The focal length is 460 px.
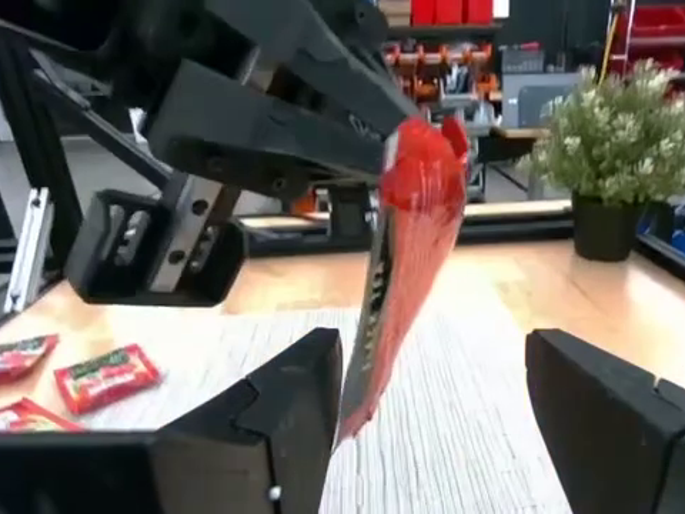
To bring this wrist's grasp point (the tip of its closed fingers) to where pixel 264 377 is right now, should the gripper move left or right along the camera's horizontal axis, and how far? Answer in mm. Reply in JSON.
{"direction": "left", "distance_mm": 34}

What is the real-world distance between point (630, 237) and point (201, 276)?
49.9 centimetres

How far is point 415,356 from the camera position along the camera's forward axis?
38.6cm

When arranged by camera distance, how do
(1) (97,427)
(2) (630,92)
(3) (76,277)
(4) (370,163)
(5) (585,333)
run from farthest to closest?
(2) (630,92) > (5) (585,333) > (1) (97,427) > (3) (76,277) > (4) (370,163)

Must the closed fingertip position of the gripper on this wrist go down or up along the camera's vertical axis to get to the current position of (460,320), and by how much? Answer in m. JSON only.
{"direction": "down", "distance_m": 0.042}

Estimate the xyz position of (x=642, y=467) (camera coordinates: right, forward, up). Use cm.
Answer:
(4.2, 6.0, -3.0)

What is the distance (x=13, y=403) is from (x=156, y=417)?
0.110 metres

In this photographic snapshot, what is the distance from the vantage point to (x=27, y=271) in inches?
21.84

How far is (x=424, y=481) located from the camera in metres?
0.268

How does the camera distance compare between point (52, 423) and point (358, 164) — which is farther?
point (52, 423)

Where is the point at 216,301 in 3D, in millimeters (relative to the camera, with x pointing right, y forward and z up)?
(-50, 193, -18)

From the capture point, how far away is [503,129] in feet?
6.587

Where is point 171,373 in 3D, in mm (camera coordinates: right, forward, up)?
(-140, 398, -97)

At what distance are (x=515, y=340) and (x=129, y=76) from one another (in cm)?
35.5

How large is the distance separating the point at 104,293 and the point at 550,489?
0.249 metres

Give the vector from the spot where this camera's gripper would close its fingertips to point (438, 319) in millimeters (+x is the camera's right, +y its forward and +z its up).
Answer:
(72, 334, -41)

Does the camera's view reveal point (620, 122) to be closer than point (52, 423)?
No

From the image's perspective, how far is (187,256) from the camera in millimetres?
176

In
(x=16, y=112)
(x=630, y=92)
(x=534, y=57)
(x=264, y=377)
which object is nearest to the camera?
(x=264, y=377)

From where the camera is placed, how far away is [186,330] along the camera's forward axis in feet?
1.526

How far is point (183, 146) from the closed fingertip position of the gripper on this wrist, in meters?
0.088

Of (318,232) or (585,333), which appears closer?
(585,333)

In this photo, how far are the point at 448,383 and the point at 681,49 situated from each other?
13.269 feet

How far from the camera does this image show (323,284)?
1.761ft

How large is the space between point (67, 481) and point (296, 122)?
103mm

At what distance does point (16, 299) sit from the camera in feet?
1.772

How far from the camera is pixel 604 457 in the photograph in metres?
0.069
